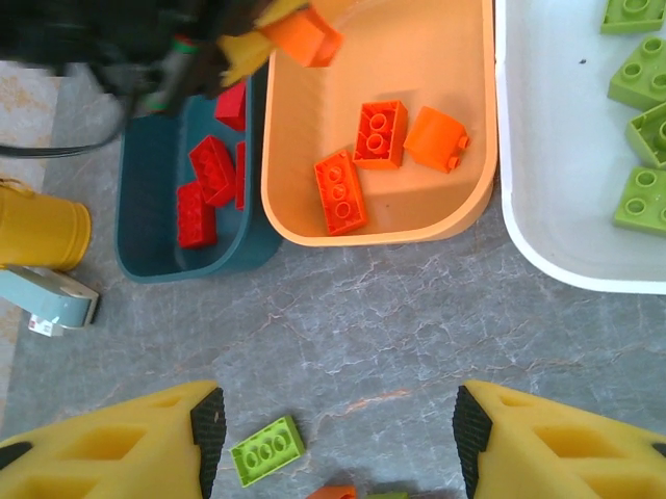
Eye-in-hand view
If I'm the end effector, what's the offset to the lime green lego near 276,446 from my fingertips?
Left by 49 millimeters, then down by 210 millimeters, then forward by 150 millimeters.

What's the camera's distance to the orange lego near 338,182?
Approx. 328 millimeters.

you're the gripper. is the lime green brick near 641,210 less than 90 millimeters from your fingertips? (yes/no)
No.

